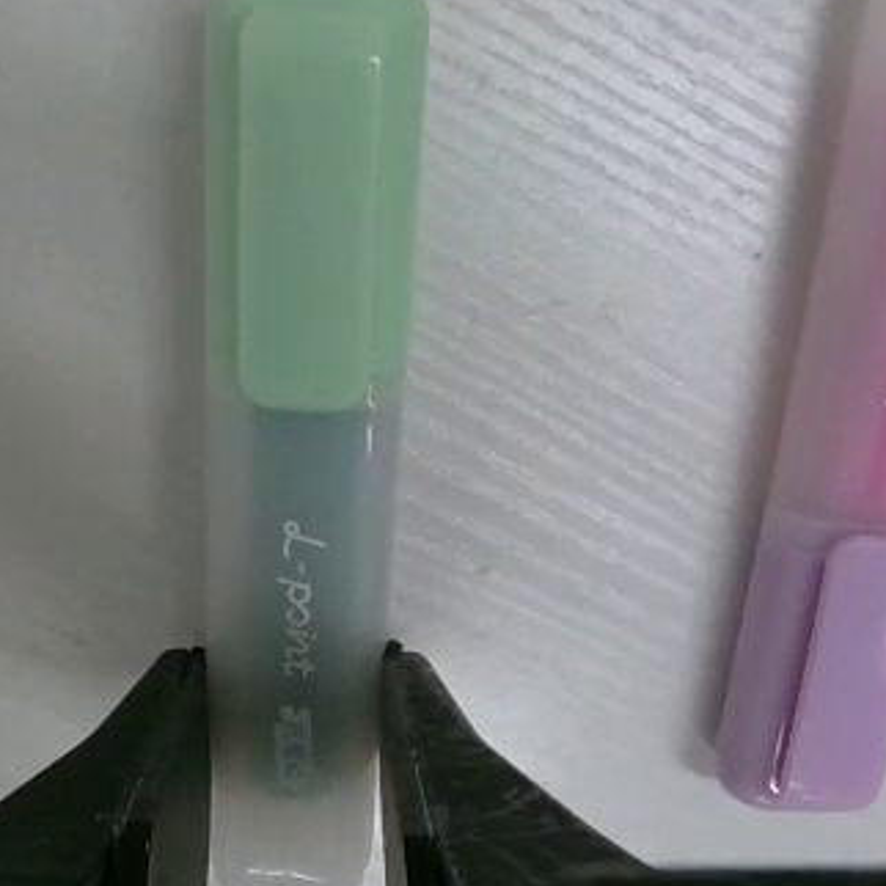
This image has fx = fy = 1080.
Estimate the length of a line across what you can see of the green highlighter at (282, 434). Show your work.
Physical size ≈ 2.2 cm
Edges: (207, 434), (397, 434)
Size in pixels = 397 − 207 = 190 px
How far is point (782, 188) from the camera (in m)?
0.135
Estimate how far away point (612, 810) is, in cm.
16.6
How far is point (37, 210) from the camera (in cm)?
13.1
